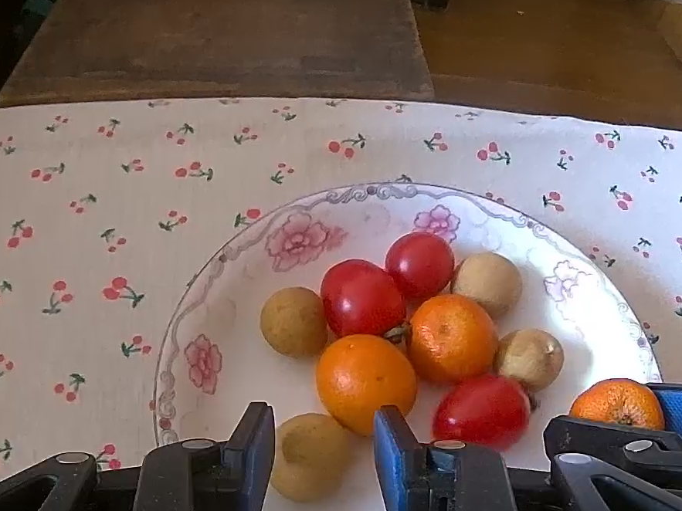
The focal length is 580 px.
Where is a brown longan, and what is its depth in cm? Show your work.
Position in the image: (310, 457)
Edges: (308, 503), (320, 415)
Size in the image = √((320 − 308)² + (503 − 415)²) = 89 px
True size ≈ 3.0 cm
Depth = focal length × true size ÷ size in the image = 580 × 3.0 ÷ 89 = 19.6 cm
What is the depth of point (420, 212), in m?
0.247
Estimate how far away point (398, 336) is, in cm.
21.4
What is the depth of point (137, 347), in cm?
22.7
